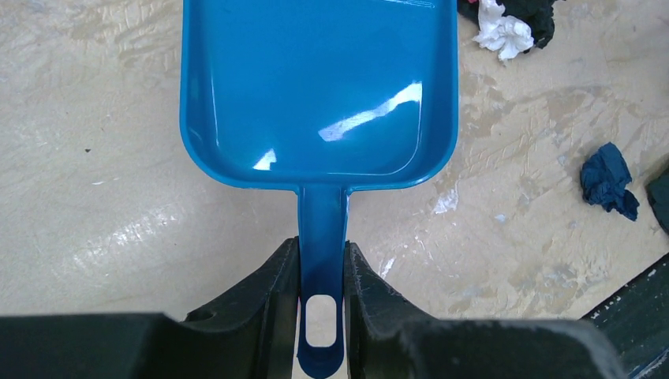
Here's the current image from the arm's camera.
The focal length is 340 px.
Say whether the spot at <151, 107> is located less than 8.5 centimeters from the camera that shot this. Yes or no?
No
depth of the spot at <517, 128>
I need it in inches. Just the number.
10.4
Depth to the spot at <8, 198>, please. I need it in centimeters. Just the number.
18.3
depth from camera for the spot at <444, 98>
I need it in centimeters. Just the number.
15.2
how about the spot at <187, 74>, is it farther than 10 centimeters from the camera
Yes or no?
Yes
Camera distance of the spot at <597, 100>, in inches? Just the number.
11.2
